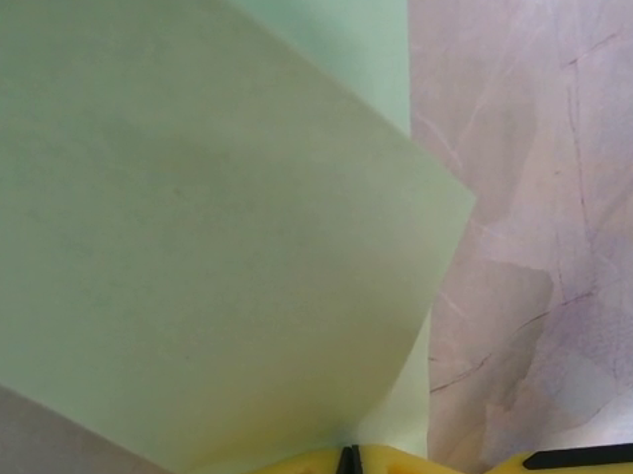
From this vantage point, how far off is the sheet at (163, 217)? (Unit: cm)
Roughly 5.8 centimetres
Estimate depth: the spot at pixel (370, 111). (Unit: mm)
Roughly 67 millimetres
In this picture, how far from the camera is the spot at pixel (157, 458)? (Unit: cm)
Roughly 6.9 centimetres
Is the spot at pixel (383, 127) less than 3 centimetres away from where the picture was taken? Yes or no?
No
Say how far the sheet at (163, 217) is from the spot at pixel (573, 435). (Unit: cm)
Roughly 14.2 centimetres
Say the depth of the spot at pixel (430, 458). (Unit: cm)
Roughly 10.7 centimetres
